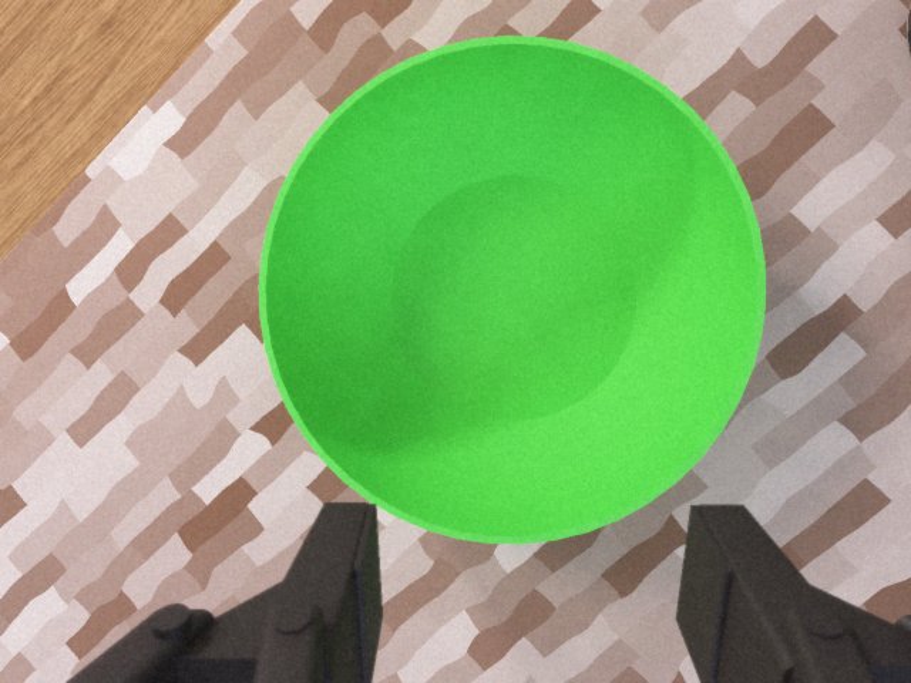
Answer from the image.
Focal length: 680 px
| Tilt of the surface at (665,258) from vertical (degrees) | 47 |
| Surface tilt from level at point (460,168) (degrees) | 37 |
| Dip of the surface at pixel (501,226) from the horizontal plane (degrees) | 0 |
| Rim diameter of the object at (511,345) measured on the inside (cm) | 14.7 |
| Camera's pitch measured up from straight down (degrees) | 9 |
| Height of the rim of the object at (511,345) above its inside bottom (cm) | 5.2 |
